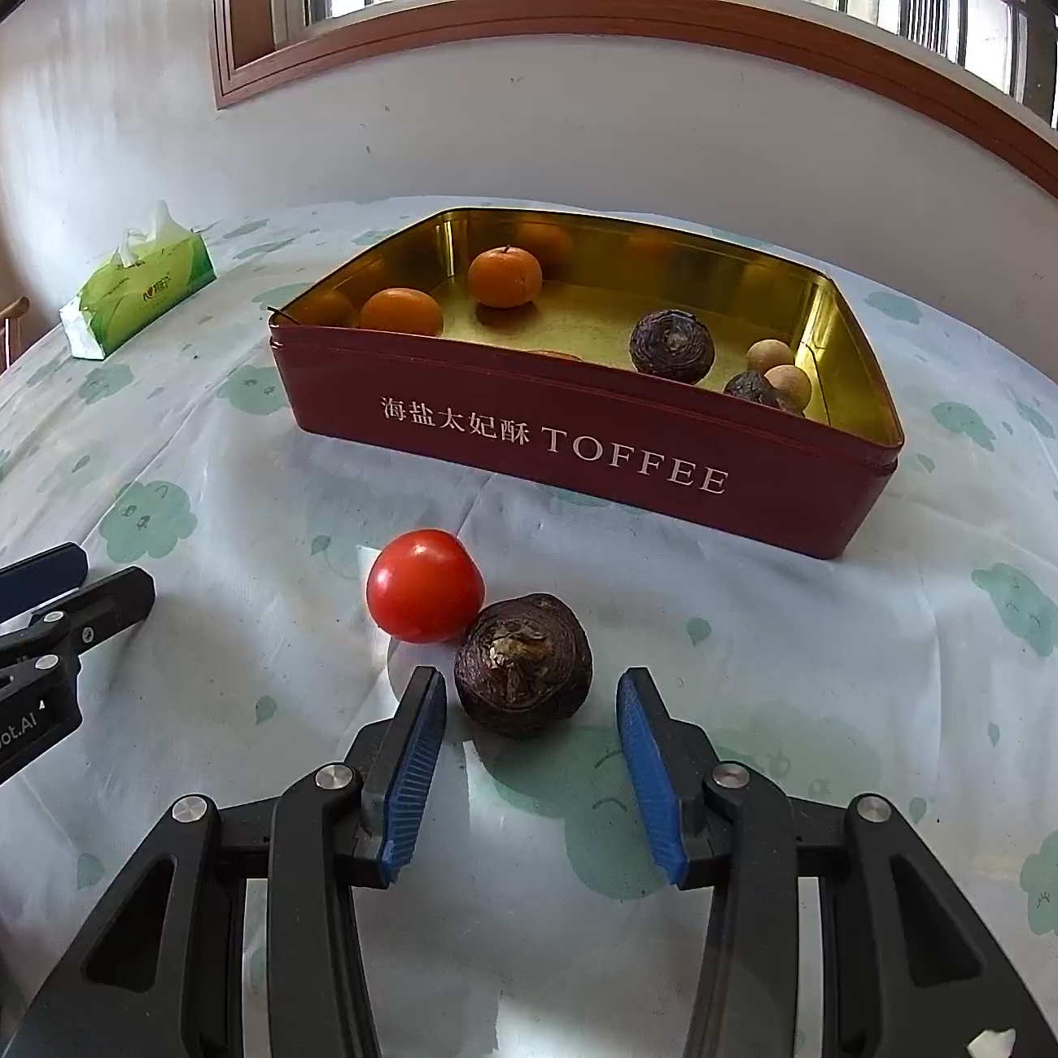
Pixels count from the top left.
| grip width for the red tomato | 1in |
| the dark brown wrinkled fruit at column 526, row 655 z distance from camera | 4in |
